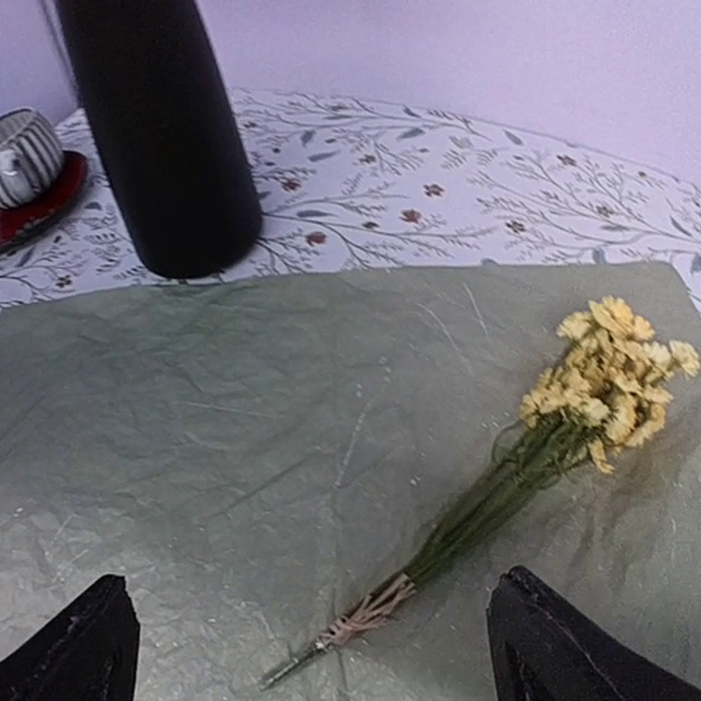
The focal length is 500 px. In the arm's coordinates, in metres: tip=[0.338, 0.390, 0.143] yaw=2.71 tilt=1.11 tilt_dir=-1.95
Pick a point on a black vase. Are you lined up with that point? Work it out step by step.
Black vase: at (149, 83)
Going straight down, the gripper lands at: (347, 644)
Offset right in the image: about -0.079 m
Offset up in the image: about 0.238 m
Image right, in the arm's axes = (cos(yaw), sin(yaw)) = (cos(2.71), sin(2.71)) = (-0.908, 0.418)
Image up, in the arm's axes = (-sin(yaw), cos(yaw)) = (-0.418, -0.908)
Move = offset right * image right + offset up * image up = -0.079 * (-0.908, 0.418) + 0.238 * (-0.418, -0.908) = (-0.028, -0.249) m
Goal = tip + move = (0.338, 0.390) + (-0.028, -0.249) = (0.310, 0.141) m
Distance to move = sqrt((-0.028)^2 + (-0.249)^2) = 0.251 m
Lined up (within 0.02 m)? 0.251 >= 0.02, so no
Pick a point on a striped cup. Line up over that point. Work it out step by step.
Striped cup: at (16, 152)
Going straight down, the gripper lands at: (347, 644)
Offset right in the image: about -0.266 m
Offset up in the image: about 0.358 m
Image right, in the arm's axes = (cos(yaw), sin(yaw)) = (cos(2.71), sin(2.71)) = (-0.908, 0.418)
Image up, in the arm's axes = (-sin(yaw), cos(yaw)) = (-0.418, -0.908)
Move = offset right * image right + offset up * image up = -0.266 * (-0.908, 0.418) + 0.358 * (-0.418, -0.908) = (0.092, -0.436) m
Goal = tip + move = (0.338, 0.390) + (0.092, -0.436) = (0.430, -0.046) m
Distance to move = sqrt(0.092^2 + (-0.436)^2) = 0.446 m
Lined up to begin with (within 0.02 m)? 0.446 >= 0.02, so no
